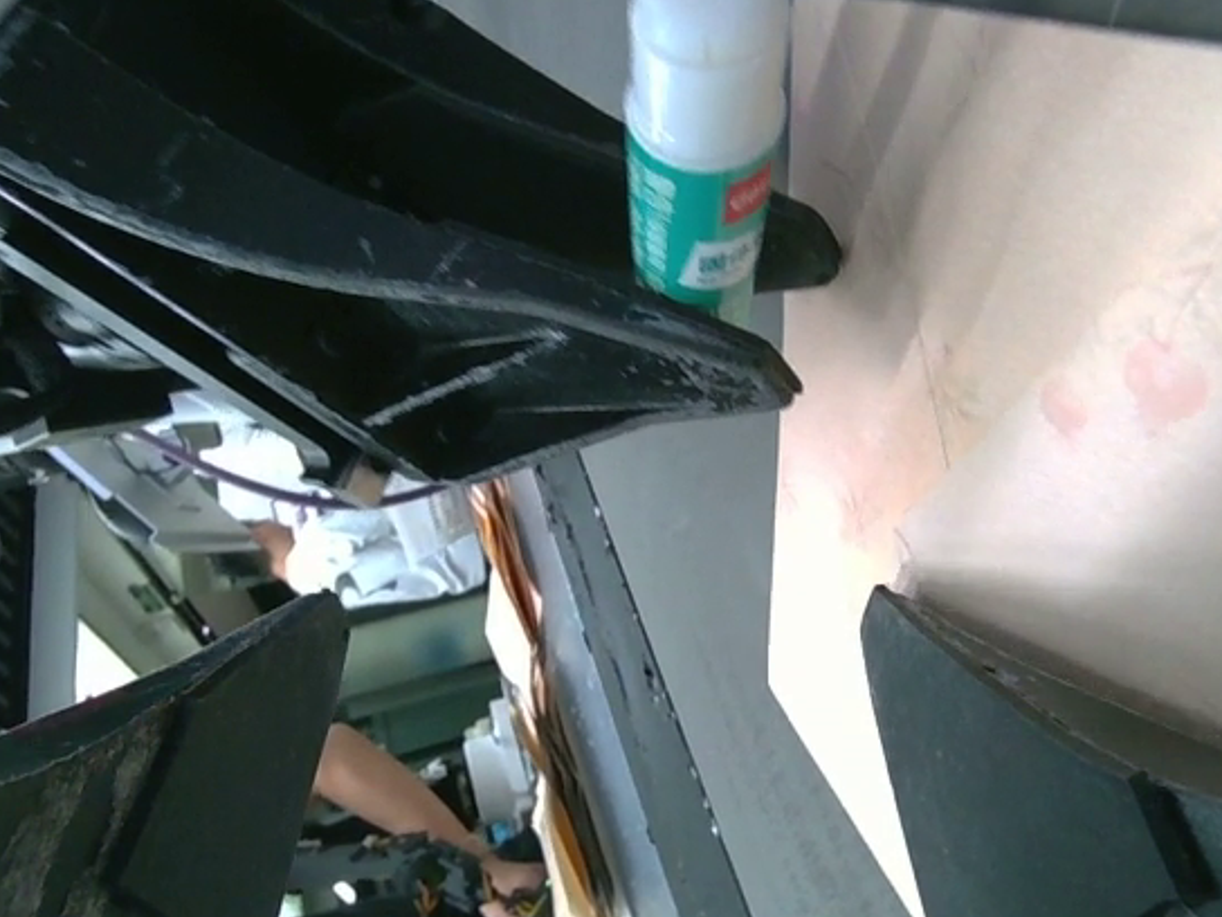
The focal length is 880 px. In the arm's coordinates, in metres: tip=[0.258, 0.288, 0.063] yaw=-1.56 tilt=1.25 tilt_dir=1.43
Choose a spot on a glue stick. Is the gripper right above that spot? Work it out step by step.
Glue stick: pixel (713, 1)
Spot straight below the gripper: (868, 544)
Error right in the picture ≈ 0.002 m
Error up in the picture ≈ 0.093 m
Picture right, in the arm's axes = (cos(yaw), sin(yaw)) = (cos(-1.56), sin(-1.56)) = (0.011, -1.000)
Picture up, in the arm's axes = (-sin(yaw), cos(yaw)) = (1.000, 0.011)
Move = error right * picture right + error up * picture up = 0.002 * (0.011, -1.000) + 0.093 * (1.000, 0.011) = (0.093, -0.001) m
Target = tip + move = (0.258, 0.288) + (0.093, -0.001) = (0.351, 0.287) m
Distance to move = sqrt(0.093^2 + (-0.001)^2) = 0.093 m
Lined up (within 0.02 m)? 0.093 >= 0.02, so no
